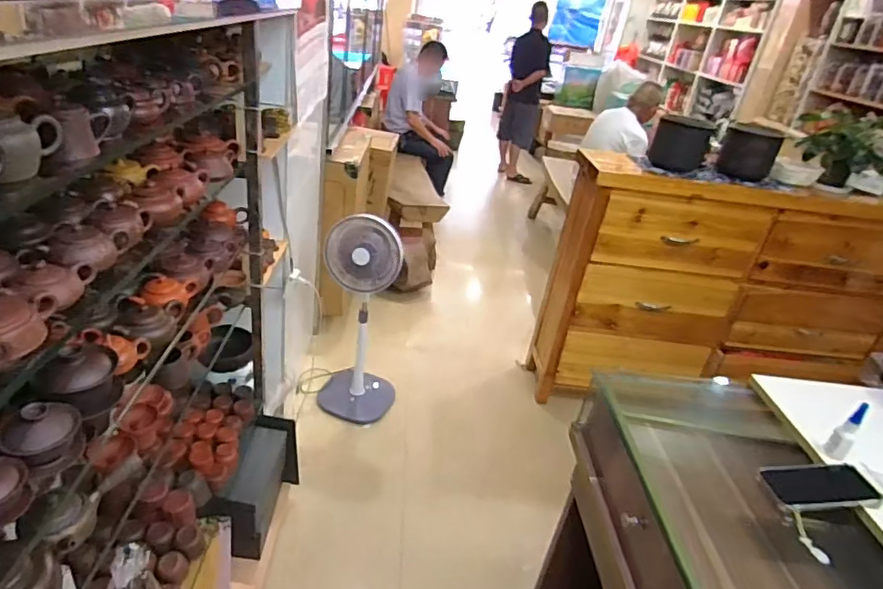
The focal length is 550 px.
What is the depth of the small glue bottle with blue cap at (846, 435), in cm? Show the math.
Edges: (868, 402), (828, 460)
True span ≈ 12.1 cm
Span in the image = √((868 − 828)² + (460 − 402)²) = 70 px
Distance from the camera = focal length × true span ÷ span in the image = 550 × 12.1 ÷ 70 = 95.1 cm
